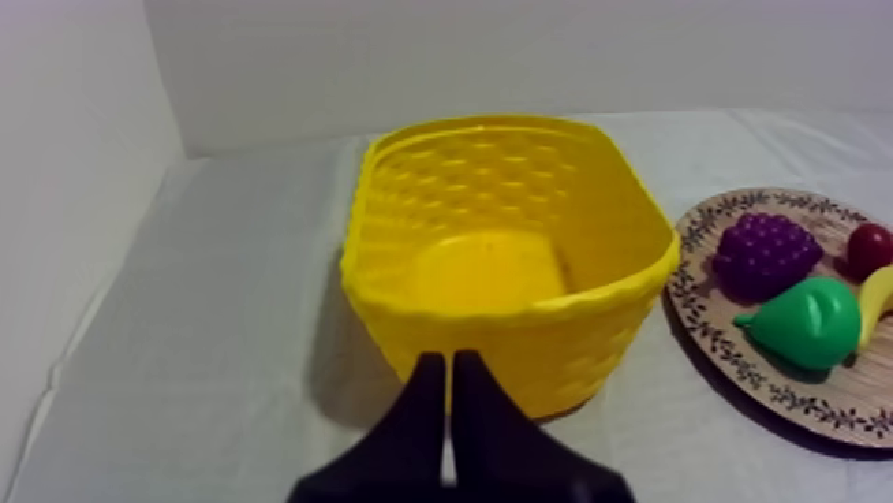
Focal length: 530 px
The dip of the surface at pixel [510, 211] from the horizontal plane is 75 deg.
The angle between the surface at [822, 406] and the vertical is 83 deg.
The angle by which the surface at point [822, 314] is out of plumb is 59 deg.
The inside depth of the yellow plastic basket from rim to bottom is 11 centimeters.
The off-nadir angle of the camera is 53 deg.
